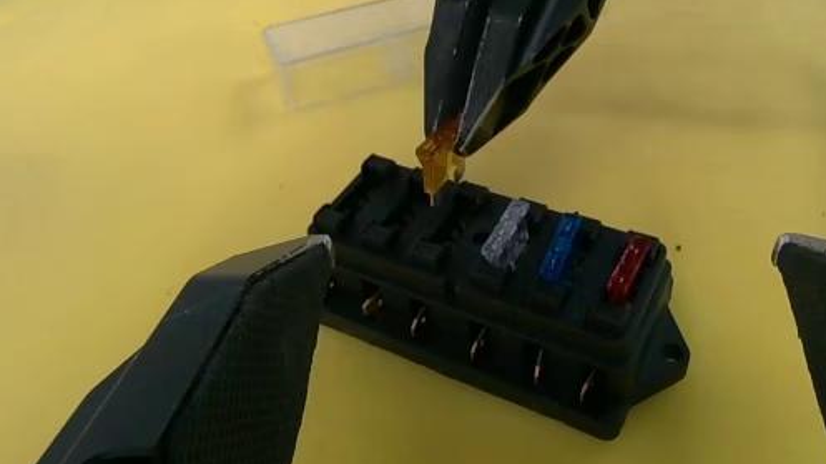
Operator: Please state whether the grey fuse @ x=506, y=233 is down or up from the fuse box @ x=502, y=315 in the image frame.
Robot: up
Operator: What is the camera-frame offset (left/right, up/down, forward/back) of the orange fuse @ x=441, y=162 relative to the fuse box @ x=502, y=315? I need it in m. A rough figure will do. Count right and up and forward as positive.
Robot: (-0.01, +0.04, -0.01)
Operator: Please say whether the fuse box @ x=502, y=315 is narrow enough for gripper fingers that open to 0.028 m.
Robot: No
